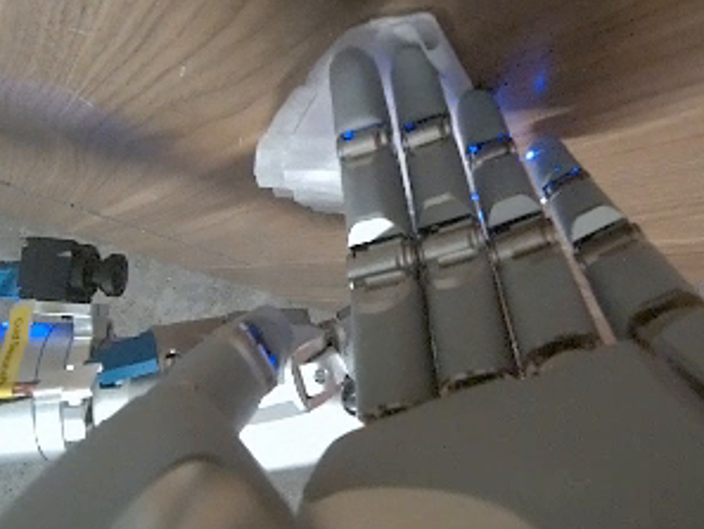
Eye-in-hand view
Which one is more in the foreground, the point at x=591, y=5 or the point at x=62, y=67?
point at x=591, y=5
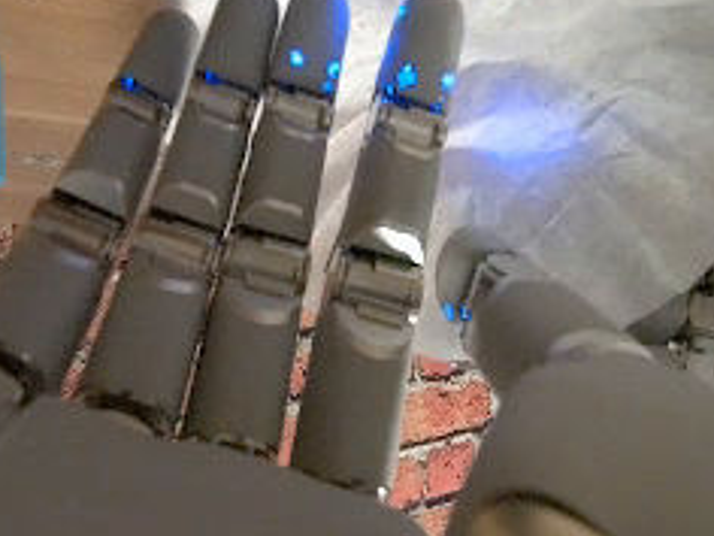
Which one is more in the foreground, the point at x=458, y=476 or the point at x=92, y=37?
point at x=92, y=37
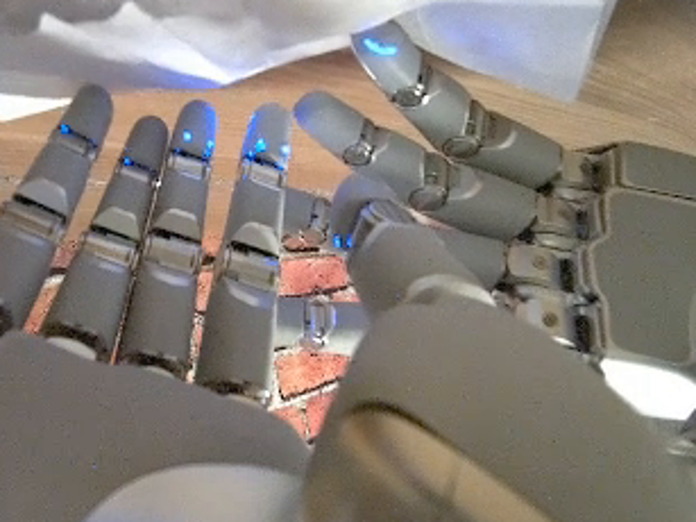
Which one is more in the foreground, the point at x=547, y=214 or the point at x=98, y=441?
point at x=98, y=441
